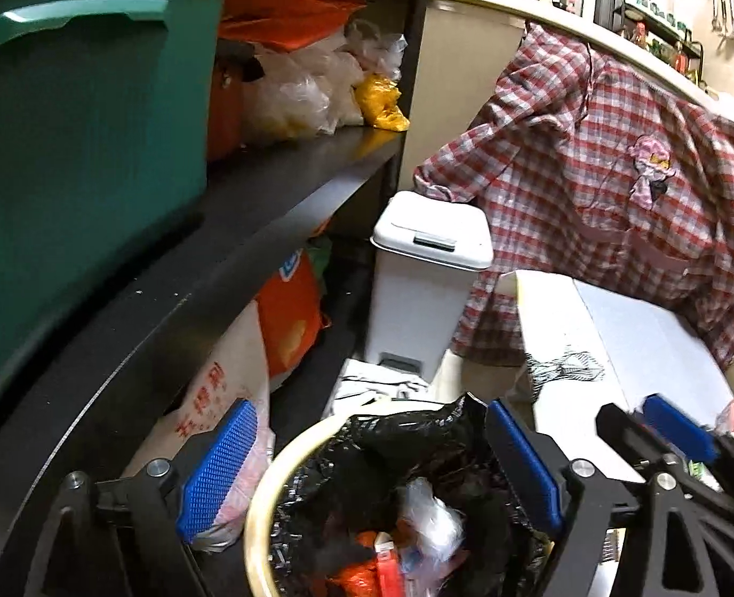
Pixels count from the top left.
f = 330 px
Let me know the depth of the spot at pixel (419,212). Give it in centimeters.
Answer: Maybe 55.5 centimeters.
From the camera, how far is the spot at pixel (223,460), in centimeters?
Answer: 8.1 centimeters from the camera.
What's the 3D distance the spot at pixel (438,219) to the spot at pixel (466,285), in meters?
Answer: ~0.126 meters
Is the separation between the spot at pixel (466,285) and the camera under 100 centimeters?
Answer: Yes
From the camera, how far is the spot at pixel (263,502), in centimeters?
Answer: About 21.6 centimeters from the camera.
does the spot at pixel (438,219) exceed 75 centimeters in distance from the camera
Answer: No
